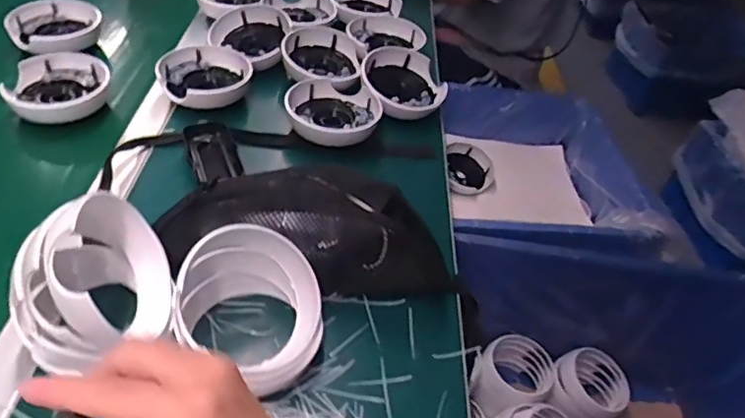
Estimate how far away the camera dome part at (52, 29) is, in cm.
78.0
